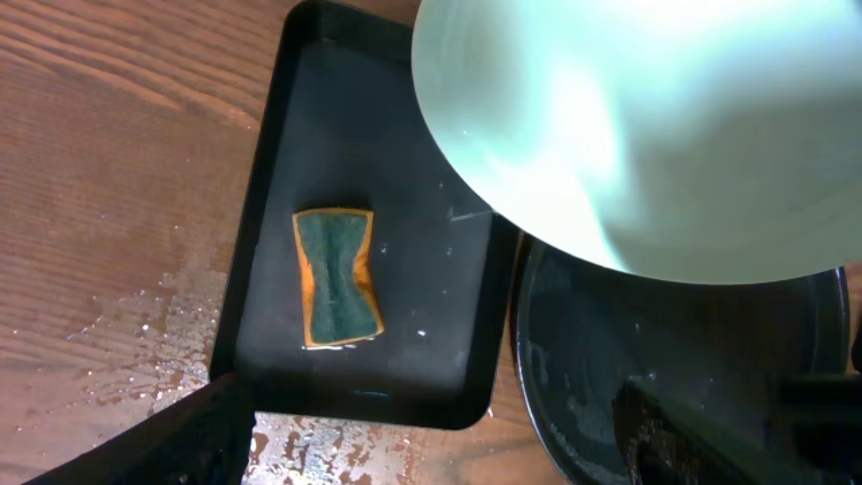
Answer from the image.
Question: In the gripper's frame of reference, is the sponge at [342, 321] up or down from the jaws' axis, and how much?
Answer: Shift 108 mm down.

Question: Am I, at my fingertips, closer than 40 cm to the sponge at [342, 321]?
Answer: Yes.

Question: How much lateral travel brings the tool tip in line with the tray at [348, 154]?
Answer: Approximately 65 mm left.

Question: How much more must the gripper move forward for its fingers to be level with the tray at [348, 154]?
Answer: 252 mm ahead.

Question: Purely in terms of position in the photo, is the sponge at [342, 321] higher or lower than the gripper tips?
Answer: In the photo, the sponge at [342, 321] appears higher than the gripper tips.

